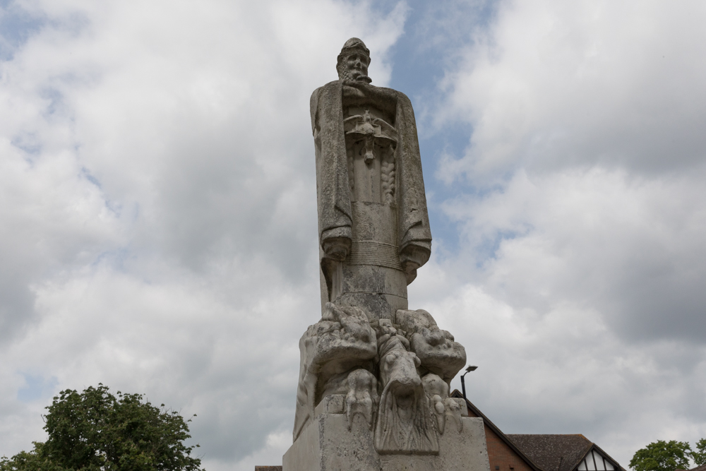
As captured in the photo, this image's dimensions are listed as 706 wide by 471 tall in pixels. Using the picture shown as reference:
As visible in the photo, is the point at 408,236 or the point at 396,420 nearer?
the point at 396,420

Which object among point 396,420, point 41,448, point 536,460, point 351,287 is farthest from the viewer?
point 536,460

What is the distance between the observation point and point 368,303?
19.4ft

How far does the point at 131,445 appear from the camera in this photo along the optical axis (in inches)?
816

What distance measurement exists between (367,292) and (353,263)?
0.35 meters

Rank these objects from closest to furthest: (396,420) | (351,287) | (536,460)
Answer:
(396,420), (351,287), (536,460)

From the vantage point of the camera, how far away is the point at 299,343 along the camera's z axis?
5.93 metres

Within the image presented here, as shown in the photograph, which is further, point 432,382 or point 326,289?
point 326,289

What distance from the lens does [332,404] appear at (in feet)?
15.9

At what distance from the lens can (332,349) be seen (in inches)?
200

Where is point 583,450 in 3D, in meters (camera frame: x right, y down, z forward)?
(11.79, 10.97, 30.55)

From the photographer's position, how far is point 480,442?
16.4 feet

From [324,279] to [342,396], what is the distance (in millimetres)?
1886

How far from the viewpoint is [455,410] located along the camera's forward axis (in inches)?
199

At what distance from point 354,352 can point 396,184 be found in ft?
7.65

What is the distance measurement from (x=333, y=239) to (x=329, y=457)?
2154 millimetres

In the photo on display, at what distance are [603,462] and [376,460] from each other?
98.9 ft

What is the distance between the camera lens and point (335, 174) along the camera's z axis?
249 inches

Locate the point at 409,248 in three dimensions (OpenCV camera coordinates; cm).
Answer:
(59, 13, 625)

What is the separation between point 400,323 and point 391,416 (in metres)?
1.14

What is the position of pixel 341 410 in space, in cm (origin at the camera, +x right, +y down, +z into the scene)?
(-9, 142, 485)

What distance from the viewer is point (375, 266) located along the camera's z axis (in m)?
6.13

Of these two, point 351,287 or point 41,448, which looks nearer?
point 351,287
